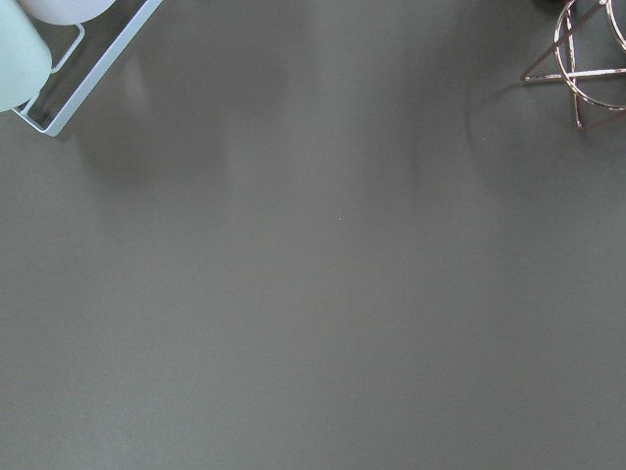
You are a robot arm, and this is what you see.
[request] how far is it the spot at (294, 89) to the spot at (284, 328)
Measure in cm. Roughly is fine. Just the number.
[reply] 19
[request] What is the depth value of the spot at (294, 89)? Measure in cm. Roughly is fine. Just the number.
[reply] 37
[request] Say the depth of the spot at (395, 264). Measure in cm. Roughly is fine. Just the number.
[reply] 36
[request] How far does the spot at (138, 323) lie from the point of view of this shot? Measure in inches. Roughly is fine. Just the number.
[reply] 15
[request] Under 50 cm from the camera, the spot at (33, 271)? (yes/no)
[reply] yes
